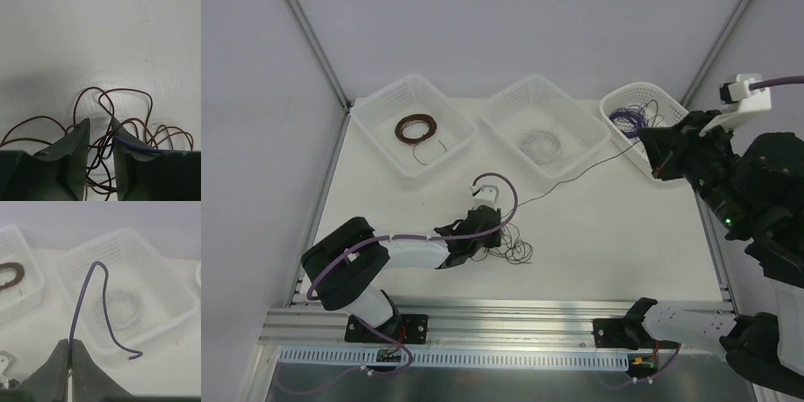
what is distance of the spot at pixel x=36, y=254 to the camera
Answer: ~38.4 inches
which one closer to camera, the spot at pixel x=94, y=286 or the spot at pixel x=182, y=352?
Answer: The spot at pixel x=182, y=352
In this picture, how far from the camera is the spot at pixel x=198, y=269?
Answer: ~27.8 inches
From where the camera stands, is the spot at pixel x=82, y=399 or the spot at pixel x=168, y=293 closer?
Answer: The spot at pixel x=82, y=399
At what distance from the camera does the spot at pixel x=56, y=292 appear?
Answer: ~33.5 inches
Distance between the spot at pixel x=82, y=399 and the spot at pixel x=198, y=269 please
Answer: ~27.2 inches
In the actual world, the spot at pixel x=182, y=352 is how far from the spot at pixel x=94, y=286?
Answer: ~12.4 inches
